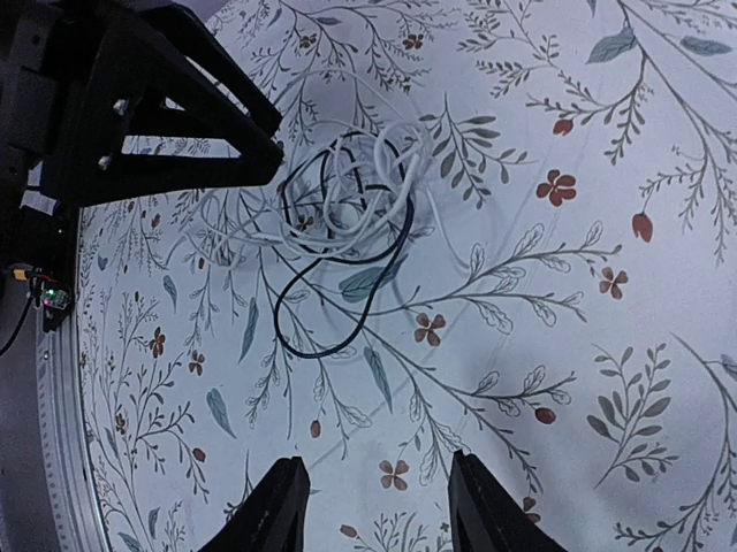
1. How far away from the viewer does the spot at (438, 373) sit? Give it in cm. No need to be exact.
15 cm
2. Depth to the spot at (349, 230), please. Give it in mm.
182 mm
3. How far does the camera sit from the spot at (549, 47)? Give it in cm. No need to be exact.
16 cm
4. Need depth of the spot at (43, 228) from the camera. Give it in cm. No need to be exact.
32 cm
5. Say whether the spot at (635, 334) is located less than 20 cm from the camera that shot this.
Yep
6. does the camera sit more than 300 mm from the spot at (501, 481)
Nope
